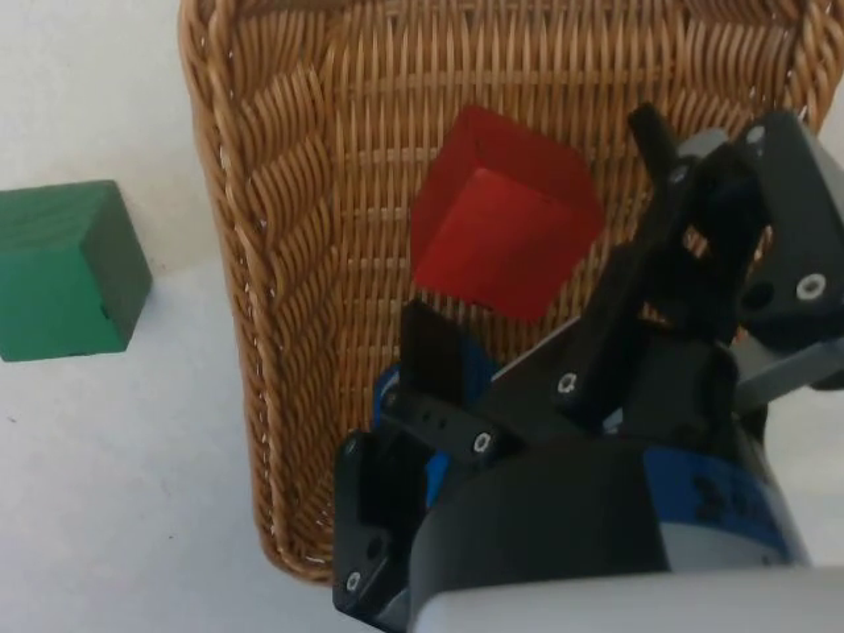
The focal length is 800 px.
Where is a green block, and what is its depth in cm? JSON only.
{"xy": [65, 269], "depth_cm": 29.2}
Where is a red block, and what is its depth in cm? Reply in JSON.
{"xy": [501, 214], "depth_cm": 26.2}
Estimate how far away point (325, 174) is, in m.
0.306
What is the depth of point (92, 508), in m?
0.445
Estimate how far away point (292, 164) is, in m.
0.285
